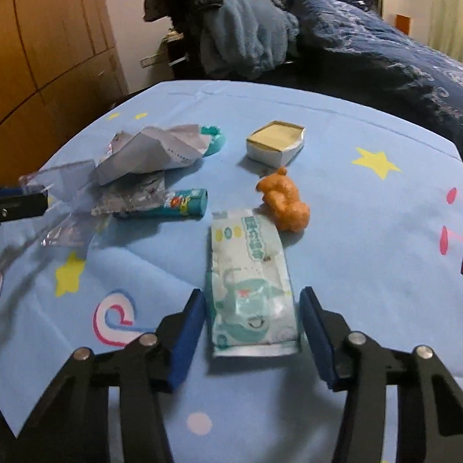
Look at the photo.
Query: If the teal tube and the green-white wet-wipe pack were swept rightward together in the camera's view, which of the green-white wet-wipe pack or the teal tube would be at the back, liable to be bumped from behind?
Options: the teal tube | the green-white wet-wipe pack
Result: the teal tube
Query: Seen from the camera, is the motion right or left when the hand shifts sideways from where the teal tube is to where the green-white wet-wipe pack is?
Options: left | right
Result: right
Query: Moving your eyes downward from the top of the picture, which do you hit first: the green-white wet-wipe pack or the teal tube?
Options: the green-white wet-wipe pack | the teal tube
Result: the teal tube
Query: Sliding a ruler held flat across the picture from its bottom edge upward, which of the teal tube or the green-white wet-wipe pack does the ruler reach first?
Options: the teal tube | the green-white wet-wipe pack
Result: the green-white wet-wipe pack
